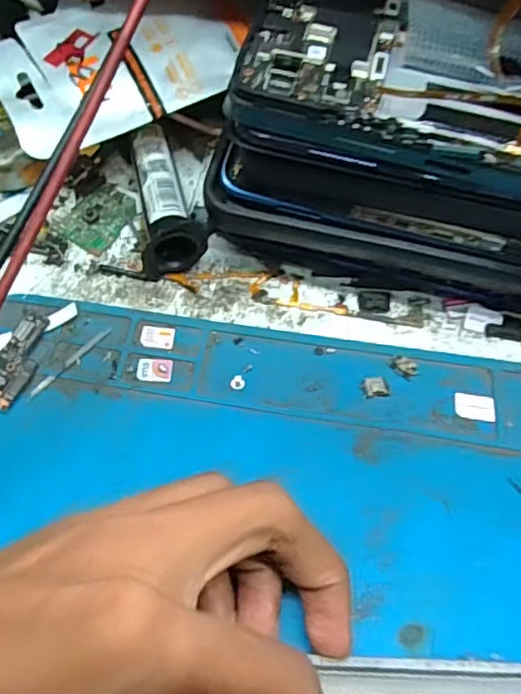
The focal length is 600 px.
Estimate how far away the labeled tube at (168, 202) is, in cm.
25.5
